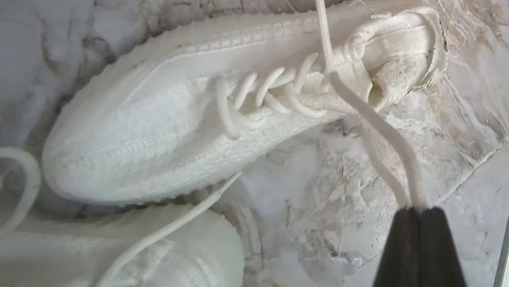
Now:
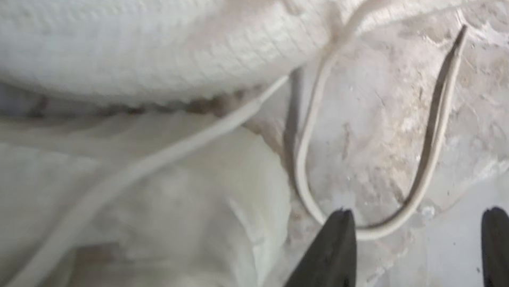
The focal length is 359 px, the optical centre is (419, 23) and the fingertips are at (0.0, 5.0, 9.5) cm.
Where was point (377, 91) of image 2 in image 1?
[309, 174]
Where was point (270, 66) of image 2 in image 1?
[225, 169]
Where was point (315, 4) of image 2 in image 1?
[247, 131]
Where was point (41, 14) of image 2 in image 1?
[90, 158]
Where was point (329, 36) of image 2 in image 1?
[261, 146]
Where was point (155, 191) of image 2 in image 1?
[152, 254]
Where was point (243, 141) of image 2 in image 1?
[210, 219]
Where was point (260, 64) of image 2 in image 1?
[217, 170]
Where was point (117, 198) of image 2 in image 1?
[131, 261]
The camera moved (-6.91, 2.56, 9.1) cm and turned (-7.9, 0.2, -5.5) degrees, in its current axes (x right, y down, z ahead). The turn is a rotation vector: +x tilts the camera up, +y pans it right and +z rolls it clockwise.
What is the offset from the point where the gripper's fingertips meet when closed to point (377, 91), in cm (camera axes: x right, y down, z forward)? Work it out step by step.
Same point in image 1: (309, 174)
Lens distortion: small
Corrected for the turn = (309, 174) rotated by (7.9, -0.2, 5.5) degrees = (301, 108)
Parallax in x = 301 - 377 = -76 px
Pixels from centre = 301 - 419 = -118 px
Depth = (focal length * move right - pixels from centre * move ahead) / parallax = (359 * (-6.91) - (-118) * 9.1) / (-76) = (-2480.69 - (-1073.8)) / (-76) = -1406.89 / (-76) = 18.5 cm
Right of the camera ≈ -2.1 cm
Down from the camera ≈ 3.3 cm
Offset = (right, down, depth) - fingertips = (-2.1, 3.3, 18.5) - (0.0, 5.0, 9.5) = (-2.1, -1.7, 9.0) cm
Between the fingers? no
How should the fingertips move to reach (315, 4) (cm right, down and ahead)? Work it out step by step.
Same point in image 1: (247, 131)
Lens distortion: small
Corrected for the turn = (247, 131) rotated by (7.9, -0.2, 5.5) degrees = (243, 63)
Parallax in x = 243 - 315 = -72 px
Pixels from centre = 243 - 419 = -176 px
Depth = (focal length * move right - pixels from centre * move ahead) / parallax = (359 * (-6.91) - (-176) * 9.1) / (-72) = (-2480.69 - (-1601.6)) / (-72) = -879.09 / (-72) = 12.2 cm
Right of the camera = (x - centre x) * depth / focal length = (315 - 419) * 12.2 / 359 = -3.5 cm
Down from the camera = (y - centre y) * depth / focal length = (4 - 23) * 12.2 / 359 = -0.6 cm
Offset = (right, down, depth) - fingertips = (-3.5, -0.6, 12.2) - (0.0, 5.0, 9.5) = (-3.5, -5.6, 2.7) cm
Between the fingers? no
